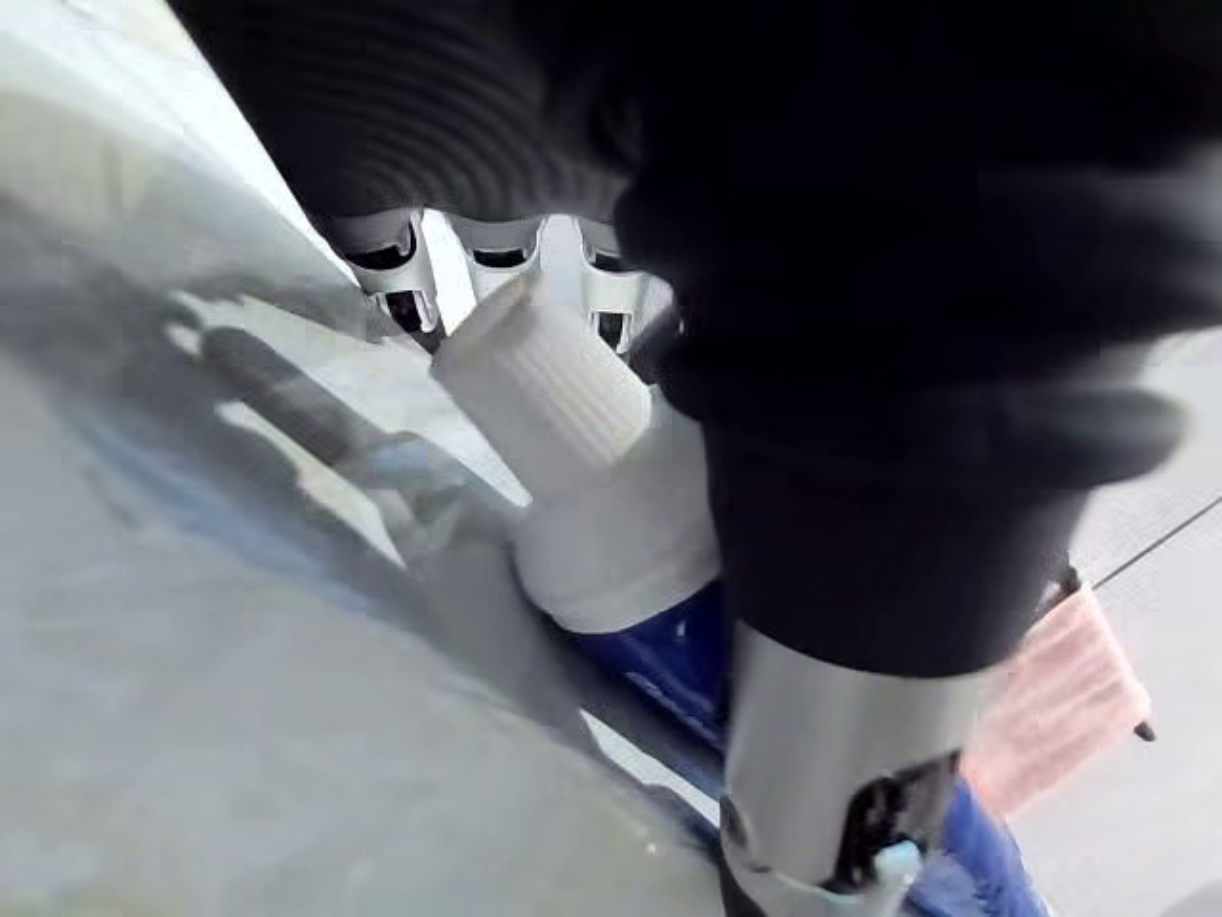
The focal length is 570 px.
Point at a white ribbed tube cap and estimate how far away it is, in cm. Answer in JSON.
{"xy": [545, 390], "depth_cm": 8.2}
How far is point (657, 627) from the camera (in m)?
0.080
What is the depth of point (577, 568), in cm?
8.3
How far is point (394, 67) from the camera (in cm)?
5.8
